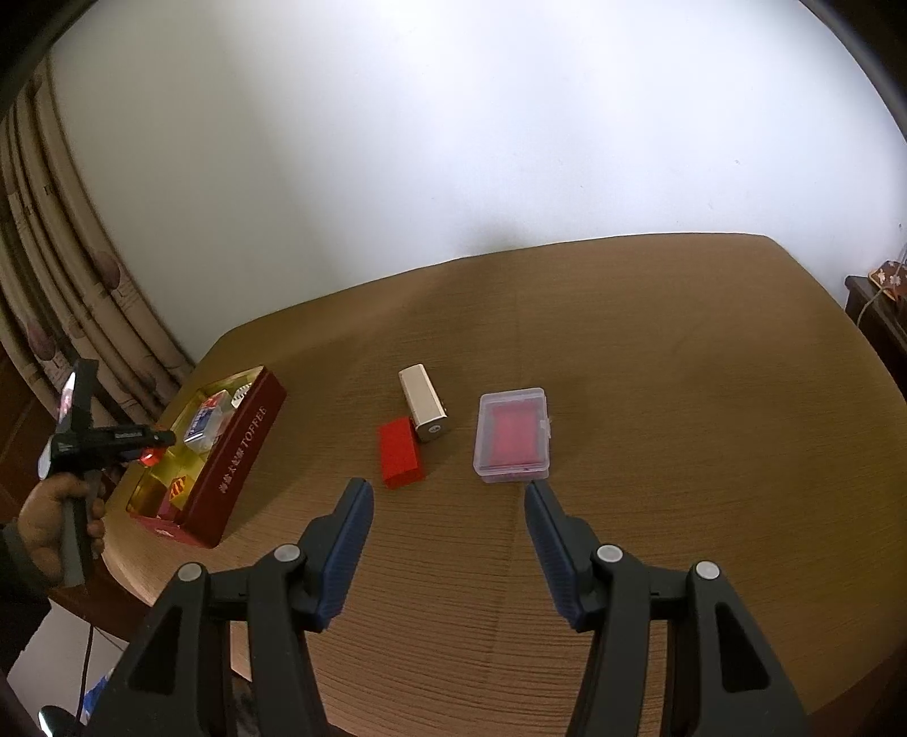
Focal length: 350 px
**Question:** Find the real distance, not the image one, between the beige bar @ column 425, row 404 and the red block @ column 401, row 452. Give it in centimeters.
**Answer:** 4.8 centimeters or so.

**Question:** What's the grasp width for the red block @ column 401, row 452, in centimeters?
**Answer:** Somewhere near 3.2 centimeters.

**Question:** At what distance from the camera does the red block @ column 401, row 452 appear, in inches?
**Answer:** The depth is 10.6 inches.

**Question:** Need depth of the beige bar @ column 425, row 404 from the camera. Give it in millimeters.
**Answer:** That's 295 millimeters.

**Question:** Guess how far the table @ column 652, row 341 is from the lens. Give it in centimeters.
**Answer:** 28.7 centimeters or so.

